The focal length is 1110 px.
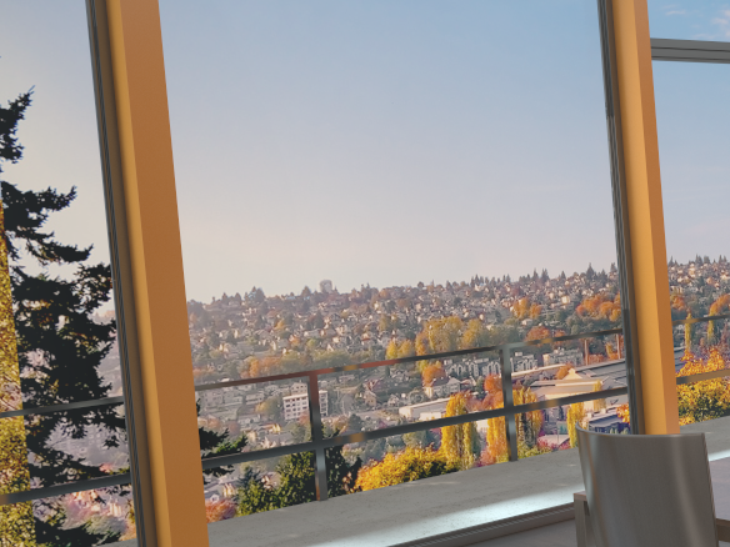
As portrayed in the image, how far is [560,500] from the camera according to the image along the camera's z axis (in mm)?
6232

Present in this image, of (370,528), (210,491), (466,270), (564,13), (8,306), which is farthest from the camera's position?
(564,13)

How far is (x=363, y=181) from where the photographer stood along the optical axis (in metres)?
5.62

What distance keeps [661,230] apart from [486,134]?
1.25 meters

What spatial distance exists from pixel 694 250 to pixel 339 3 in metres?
2.80

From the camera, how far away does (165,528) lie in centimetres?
480

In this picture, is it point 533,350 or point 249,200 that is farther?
point 533,350

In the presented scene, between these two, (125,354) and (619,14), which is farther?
(619,14)

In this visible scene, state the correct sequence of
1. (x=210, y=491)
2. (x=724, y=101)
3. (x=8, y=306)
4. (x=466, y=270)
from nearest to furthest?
1. (x=8, y=306)
2. (x=210, y=491)
3. (x=466, y=270)
4. (x=724, y=101)

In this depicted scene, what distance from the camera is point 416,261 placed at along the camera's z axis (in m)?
5.77

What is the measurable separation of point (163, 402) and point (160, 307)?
41 cm

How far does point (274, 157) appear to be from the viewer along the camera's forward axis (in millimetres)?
5352

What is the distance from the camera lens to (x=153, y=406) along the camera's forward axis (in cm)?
481

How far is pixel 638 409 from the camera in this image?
21.5 ft

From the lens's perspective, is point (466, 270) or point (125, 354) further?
point (466, 270)

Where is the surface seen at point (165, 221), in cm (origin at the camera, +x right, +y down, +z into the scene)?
(-87, -23, 482)

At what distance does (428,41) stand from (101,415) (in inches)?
102

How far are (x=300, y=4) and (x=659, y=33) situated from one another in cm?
250

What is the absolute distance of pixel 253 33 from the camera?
533cm

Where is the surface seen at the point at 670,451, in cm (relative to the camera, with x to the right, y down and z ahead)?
(82, 48, 297)

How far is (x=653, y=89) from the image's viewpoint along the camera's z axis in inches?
256

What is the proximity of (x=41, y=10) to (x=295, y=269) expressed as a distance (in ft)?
5.39

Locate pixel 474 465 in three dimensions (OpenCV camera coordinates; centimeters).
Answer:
(59, 103, 591)
